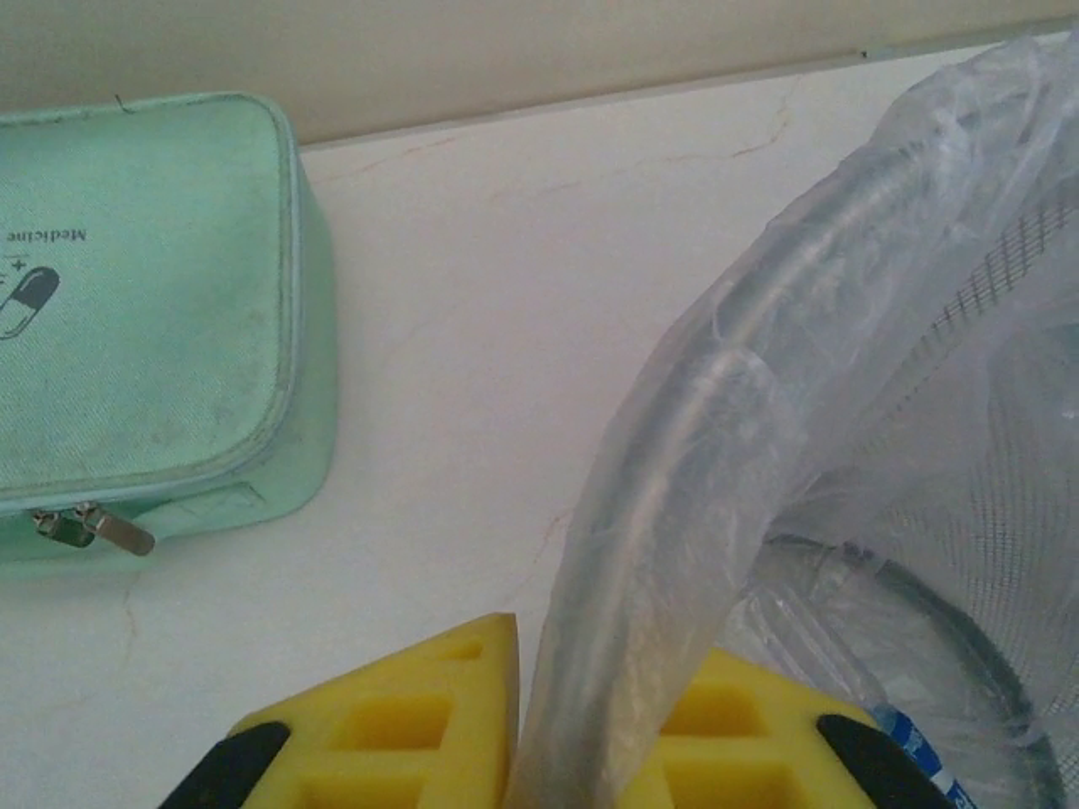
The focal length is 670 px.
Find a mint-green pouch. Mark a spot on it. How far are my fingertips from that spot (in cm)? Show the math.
Where the fingertips would meet: pixel (551, 650), depth: about 9.4 cm
Mint-green pouch: pixel (171, 341), depth: about 29.7 cm
Forward = object depth - fingertip depth = 29.7 - 9.4 = 20.3 cm
Right of the fingertips: about -16.8 cm
Down from the fingertips: about -6.3 cm
Straight-line distance = sqrt(forward^2 + right^2 + down^2) = sqrt(20.3^2 + (-16.8)^2 + (-6.3)^2) = 27.1 cm
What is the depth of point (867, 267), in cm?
8.9
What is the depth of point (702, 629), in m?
0.07
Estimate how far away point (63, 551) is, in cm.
29.7
